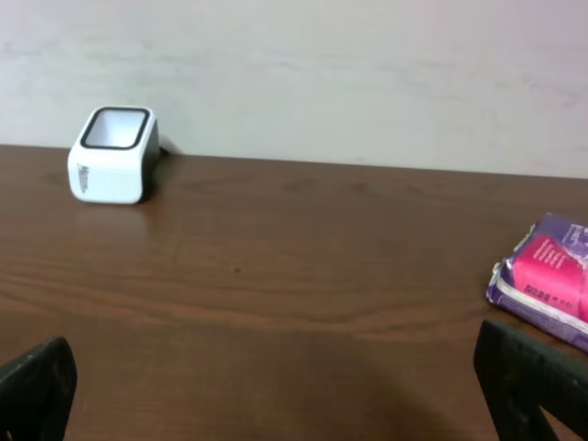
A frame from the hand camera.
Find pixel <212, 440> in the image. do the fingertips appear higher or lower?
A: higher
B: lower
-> A
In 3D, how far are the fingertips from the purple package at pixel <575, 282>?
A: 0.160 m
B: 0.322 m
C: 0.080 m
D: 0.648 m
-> B
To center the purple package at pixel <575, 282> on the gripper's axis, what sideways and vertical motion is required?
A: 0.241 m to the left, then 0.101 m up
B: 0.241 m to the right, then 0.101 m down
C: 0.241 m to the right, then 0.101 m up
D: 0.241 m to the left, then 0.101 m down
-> B
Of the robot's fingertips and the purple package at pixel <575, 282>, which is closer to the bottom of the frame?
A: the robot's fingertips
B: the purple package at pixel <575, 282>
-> A
